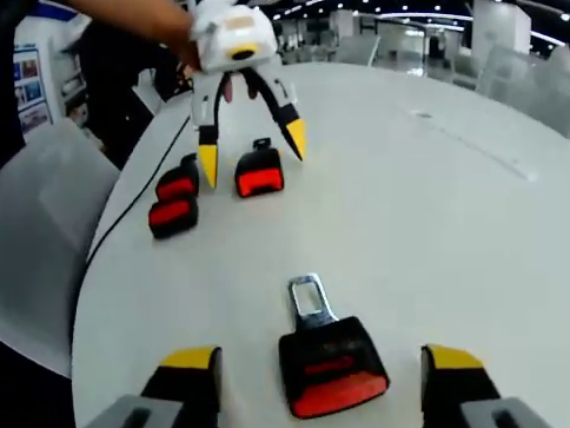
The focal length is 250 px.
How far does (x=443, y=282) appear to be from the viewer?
14.5 cm

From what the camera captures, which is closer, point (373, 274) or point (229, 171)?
point (373, 274)

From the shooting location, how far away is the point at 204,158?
266 mm

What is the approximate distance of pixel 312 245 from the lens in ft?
0.640

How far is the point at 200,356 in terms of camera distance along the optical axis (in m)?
0.090

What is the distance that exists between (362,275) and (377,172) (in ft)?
0.478

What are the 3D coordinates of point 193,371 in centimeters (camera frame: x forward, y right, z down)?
(8.0, -3.8, 6.1)

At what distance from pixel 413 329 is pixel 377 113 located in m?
0.435

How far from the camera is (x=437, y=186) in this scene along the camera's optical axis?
0.232 metres

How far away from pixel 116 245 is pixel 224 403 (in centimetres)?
22.6

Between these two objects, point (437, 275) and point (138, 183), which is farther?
point (138, 183)

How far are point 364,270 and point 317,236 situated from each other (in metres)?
0.051

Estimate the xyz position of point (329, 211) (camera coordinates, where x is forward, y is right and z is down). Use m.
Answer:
(0.225, 0.040, -0.002)

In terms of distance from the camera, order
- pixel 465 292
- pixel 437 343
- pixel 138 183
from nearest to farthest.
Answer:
pixel 437 343, pixel 465 292, pixel 138 183

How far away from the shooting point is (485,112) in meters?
0.475

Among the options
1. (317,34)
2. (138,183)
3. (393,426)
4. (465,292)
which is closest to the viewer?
(393,426)

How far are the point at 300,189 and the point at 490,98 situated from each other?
96.9cm

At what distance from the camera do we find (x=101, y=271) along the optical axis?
0.703ft

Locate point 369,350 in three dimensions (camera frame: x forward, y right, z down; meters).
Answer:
(0.099, 0.039, 0.064)

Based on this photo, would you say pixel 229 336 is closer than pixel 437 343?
No

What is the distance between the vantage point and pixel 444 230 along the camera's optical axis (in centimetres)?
18.3

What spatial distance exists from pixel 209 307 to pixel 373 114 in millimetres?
444

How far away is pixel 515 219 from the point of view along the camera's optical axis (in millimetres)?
174
